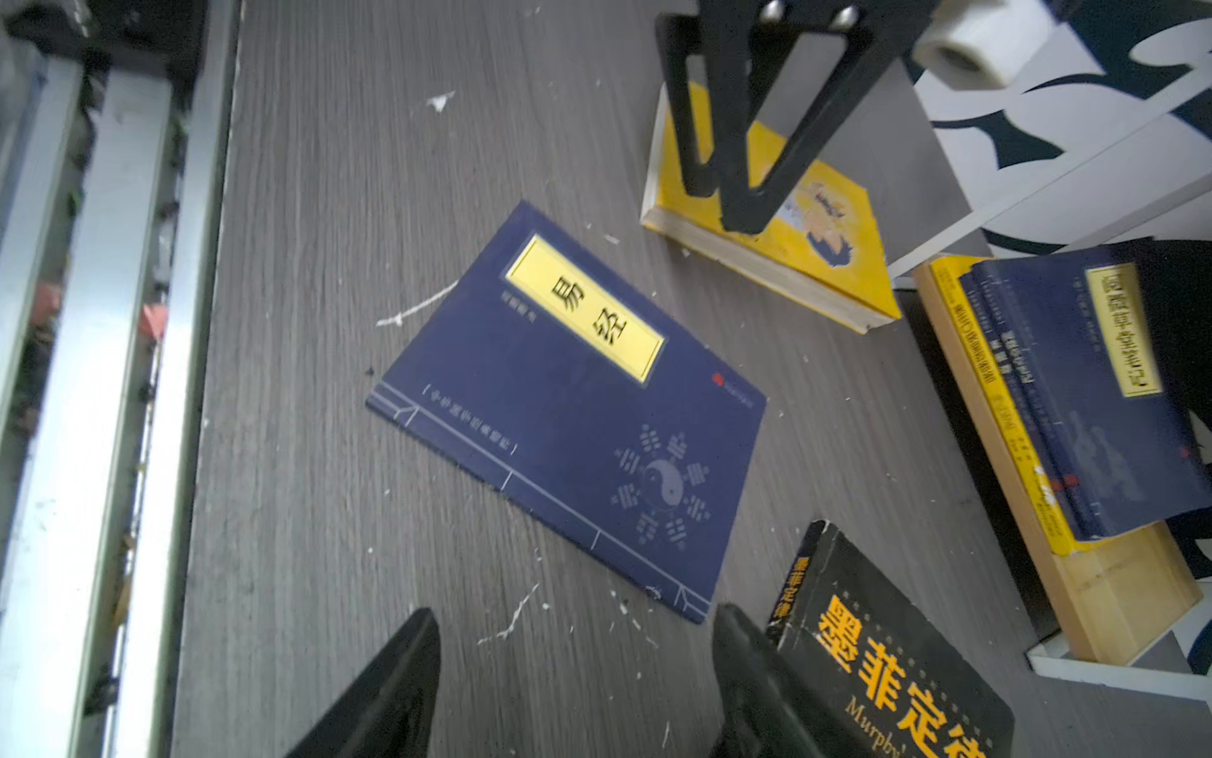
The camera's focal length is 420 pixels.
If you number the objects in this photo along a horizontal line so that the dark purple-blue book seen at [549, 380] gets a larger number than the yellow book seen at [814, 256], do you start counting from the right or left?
Right.
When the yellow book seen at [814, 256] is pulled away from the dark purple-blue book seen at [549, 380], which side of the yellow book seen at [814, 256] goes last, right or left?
Left.
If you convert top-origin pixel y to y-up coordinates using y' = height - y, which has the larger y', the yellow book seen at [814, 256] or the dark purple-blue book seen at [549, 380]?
The yellow book.
